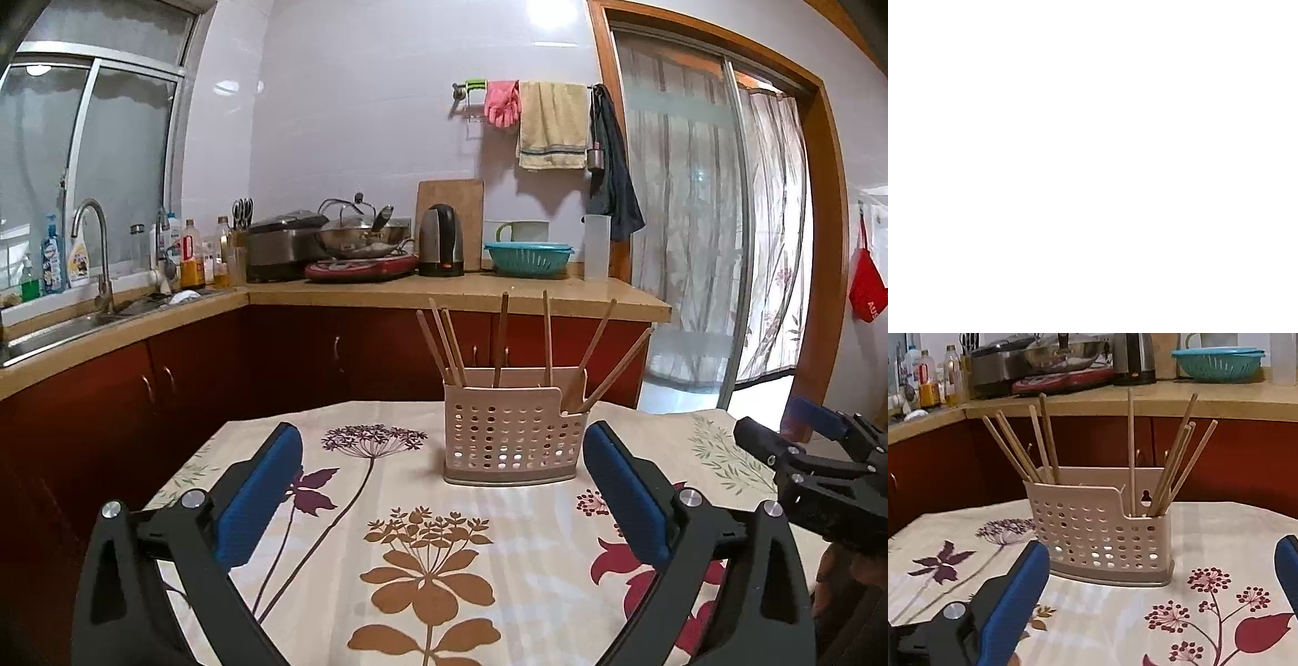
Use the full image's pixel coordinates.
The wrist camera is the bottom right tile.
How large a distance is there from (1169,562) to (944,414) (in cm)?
92.8

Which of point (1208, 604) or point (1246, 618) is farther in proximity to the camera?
point (1208, 604)

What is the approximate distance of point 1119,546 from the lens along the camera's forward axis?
395 millimetres

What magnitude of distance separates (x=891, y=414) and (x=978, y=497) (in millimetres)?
627

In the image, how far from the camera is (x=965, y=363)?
4.012 feet

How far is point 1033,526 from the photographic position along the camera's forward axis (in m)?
0.611

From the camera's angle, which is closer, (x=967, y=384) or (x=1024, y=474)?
(x=1024, y=474)

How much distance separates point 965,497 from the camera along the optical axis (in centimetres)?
112.7

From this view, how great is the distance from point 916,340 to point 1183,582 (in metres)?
1.698

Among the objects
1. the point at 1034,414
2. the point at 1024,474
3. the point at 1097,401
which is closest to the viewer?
the point at 1024,474

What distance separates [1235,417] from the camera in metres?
0.575

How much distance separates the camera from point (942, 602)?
421 millimetres

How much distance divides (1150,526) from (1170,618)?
0.370ft

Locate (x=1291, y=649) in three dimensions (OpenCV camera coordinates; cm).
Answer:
(19.4, 16.6, 26.1)

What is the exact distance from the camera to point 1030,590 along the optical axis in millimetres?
107

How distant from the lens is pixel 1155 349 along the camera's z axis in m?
1.090

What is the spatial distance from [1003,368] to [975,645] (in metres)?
1.243

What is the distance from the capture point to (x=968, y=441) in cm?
110.6

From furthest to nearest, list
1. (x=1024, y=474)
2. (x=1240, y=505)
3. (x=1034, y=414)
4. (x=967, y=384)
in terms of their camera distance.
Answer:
(x=967, y=384), (x=1240, y=505), (x=1034, y=414), (x=1024, y=474)

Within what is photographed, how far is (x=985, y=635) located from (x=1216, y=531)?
485 millimetres

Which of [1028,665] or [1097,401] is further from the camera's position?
[1097,401]

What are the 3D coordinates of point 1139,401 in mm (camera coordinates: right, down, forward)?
(100, -218, 683)

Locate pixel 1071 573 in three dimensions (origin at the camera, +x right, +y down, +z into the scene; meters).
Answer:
(-0.033, 0.105, 0.450)
